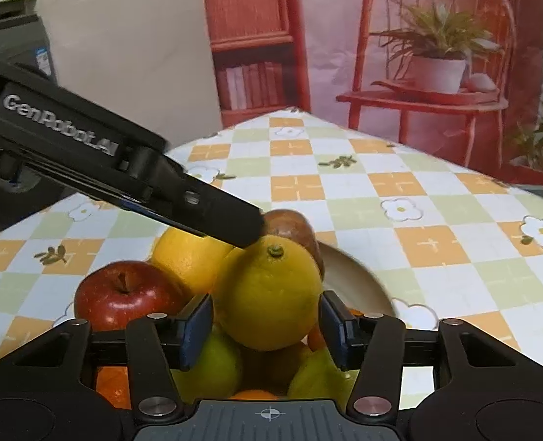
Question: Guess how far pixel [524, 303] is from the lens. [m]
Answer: 0.224 meters.

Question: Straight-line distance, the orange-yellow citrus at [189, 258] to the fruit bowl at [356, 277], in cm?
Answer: 11.0 centimeters.

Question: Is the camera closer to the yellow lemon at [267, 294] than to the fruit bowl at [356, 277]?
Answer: Yes.

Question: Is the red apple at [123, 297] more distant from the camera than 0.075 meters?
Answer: Yes.

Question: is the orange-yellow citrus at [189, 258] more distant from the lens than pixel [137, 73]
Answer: No.

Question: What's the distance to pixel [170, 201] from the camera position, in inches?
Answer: 4.2 inches.

